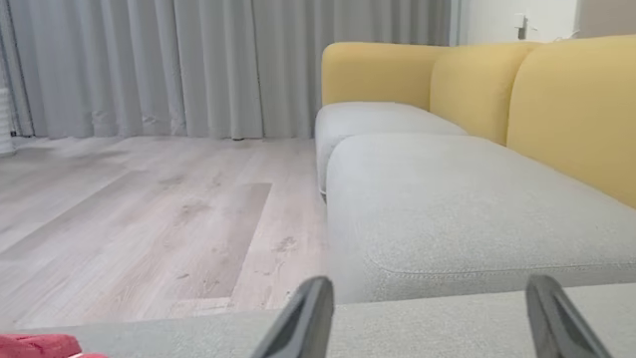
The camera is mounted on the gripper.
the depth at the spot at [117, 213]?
1.98m from the camera.
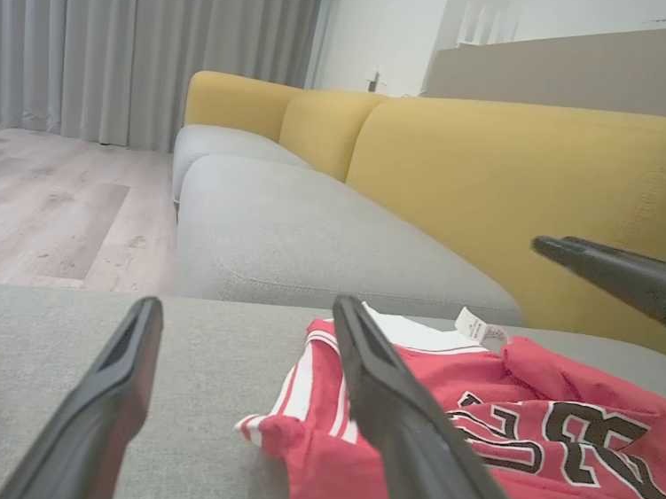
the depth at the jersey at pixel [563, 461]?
0.29m from the camera.
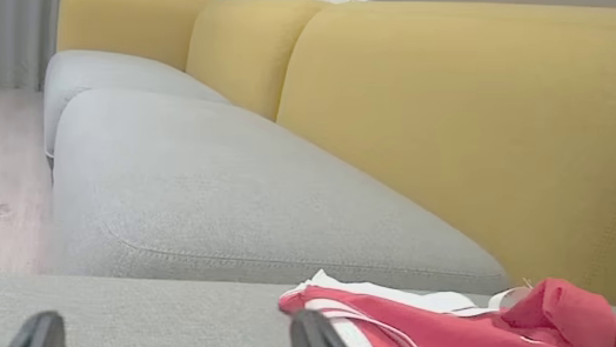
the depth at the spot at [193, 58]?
2.61m from the camera.
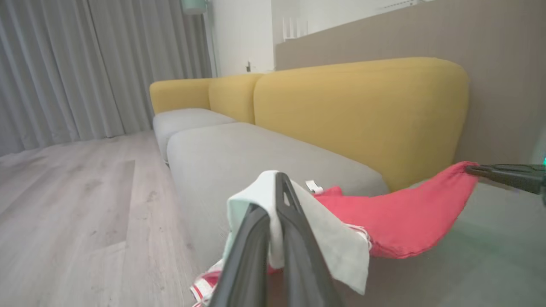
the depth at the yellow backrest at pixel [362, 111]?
0.73m from the camera.
